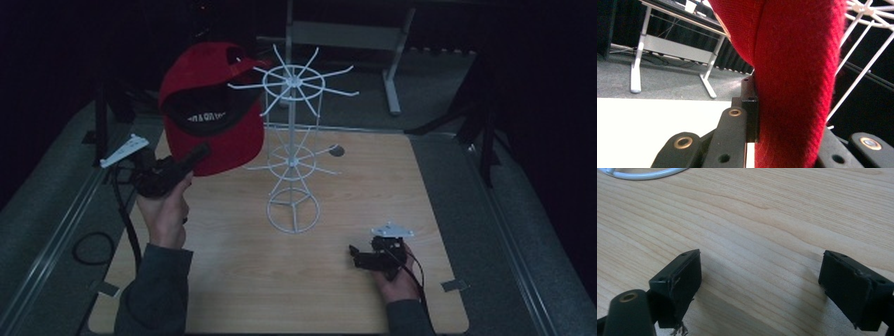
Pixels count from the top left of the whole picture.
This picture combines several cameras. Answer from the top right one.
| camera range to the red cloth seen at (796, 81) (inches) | 2.1 |
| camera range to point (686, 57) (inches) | 63.8 |
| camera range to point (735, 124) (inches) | 2.7 |
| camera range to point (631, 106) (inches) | 15.3 |
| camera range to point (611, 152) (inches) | 11.1 |
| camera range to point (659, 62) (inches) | 69.8 |
